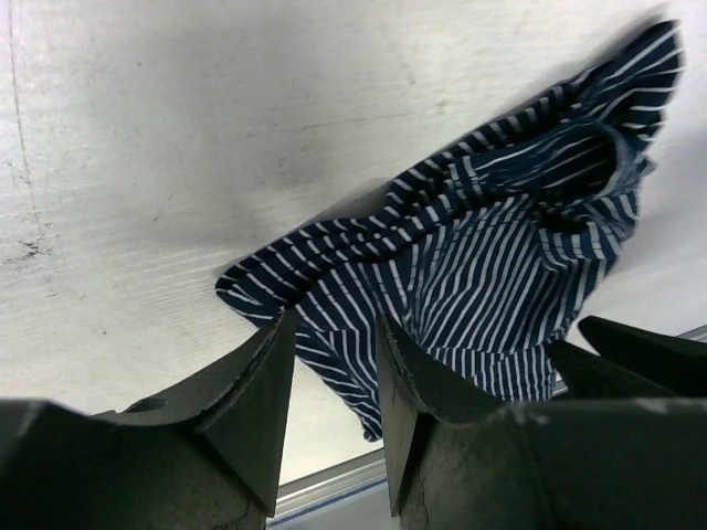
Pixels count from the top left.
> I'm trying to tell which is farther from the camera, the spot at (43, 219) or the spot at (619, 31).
spot at (619, 31)
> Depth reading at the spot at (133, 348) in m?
0.178
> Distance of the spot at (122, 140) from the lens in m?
0.118
